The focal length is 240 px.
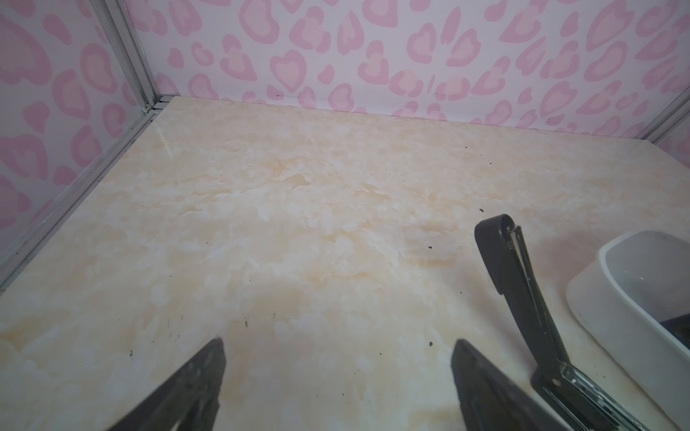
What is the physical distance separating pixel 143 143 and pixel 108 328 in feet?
0.935

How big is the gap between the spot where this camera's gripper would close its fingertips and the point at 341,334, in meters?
0.155

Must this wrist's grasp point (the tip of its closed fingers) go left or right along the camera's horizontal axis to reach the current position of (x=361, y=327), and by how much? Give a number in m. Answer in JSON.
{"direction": "right", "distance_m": 0.027}

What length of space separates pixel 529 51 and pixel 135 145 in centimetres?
75.0

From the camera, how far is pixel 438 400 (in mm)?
211

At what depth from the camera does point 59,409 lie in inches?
7.16

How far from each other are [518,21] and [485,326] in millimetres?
527

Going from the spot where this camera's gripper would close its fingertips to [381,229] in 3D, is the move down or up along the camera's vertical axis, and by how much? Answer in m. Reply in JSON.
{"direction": "up", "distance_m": 0.033}

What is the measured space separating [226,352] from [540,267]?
15.06 inches

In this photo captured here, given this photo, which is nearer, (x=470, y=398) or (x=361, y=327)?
(x=470, y=398)

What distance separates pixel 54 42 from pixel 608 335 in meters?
0.762

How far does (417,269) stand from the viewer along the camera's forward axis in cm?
29.3

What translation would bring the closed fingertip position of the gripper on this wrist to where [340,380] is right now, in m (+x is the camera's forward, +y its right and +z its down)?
(0.119, 0.005, 0.086)

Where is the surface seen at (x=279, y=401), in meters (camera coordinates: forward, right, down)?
(0.199, -0.047, 0.144)

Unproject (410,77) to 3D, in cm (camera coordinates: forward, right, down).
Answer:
(51.6, 16.1, -27.6)

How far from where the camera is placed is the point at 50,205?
347 millimetres

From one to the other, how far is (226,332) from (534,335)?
0.276m

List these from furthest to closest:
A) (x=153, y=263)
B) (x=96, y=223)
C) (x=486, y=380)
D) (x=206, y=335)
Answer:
1. (x=96, y=223)
2. (x=153, y=263)
3. (x=206, y=335)
4. (x=486, y=380)

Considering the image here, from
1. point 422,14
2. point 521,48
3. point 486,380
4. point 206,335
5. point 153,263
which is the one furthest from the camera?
point 521,48

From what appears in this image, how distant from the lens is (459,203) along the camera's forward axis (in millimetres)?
377

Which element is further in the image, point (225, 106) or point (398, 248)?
point (225, 106)

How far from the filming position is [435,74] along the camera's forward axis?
51.3 cm

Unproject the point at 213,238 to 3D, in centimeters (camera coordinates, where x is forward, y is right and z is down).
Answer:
(29.1, -14.7, 2.6)

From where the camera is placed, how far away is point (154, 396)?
0.067m

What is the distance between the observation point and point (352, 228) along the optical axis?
0.322 meters

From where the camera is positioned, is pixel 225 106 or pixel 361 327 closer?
pixel 361 327

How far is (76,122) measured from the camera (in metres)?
0.382
